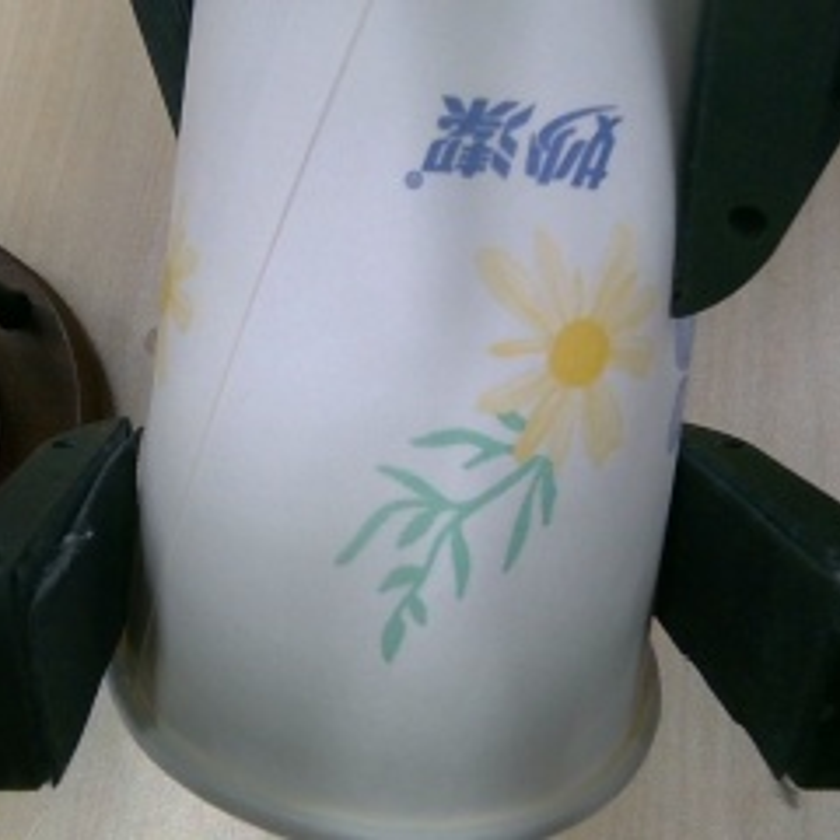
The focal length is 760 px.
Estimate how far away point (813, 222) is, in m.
0.16
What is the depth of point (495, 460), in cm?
5.7
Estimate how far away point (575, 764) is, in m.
0.07
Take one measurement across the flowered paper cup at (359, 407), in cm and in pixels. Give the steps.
Actual size ≈ 4.5 cm
Endpoints: (157, 391), (669, 433)
Apparent size = √((669 - 157)² + (433 - 391)²) = 514 px
